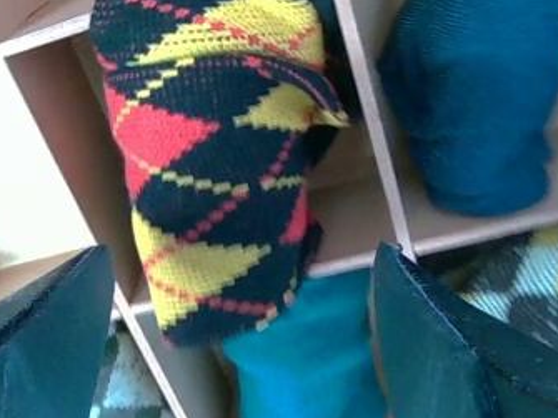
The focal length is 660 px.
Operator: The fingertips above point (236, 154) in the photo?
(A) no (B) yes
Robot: A
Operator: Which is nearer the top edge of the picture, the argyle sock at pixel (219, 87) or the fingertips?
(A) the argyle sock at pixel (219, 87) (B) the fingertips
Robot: A
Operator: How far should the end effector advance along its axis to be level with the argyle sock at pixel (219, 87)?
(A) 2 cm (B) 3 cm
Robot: B
